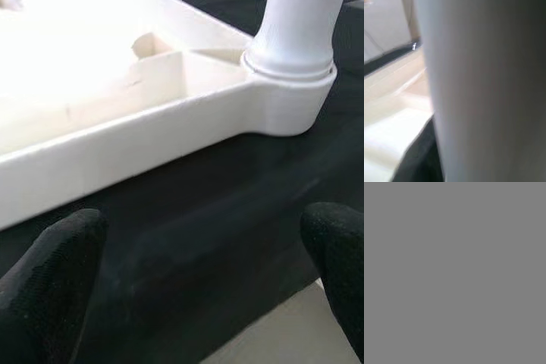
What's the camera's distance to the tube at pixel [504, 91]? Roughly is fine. about 4 centimetres
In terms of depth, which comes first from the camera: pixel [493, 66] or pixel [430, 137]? pixel [493, 66]
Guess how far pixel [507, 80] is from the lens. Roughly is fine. about 4 centimetres
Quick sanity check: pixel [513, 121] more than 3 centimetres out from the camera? yep
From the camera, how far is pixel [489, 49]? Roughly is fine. about 4 centimetres
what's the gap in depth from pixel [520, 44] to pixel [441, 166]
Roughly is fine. about 3 centimetres
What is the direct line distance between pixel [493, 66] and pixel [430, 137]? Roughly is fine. about 4 centimetres
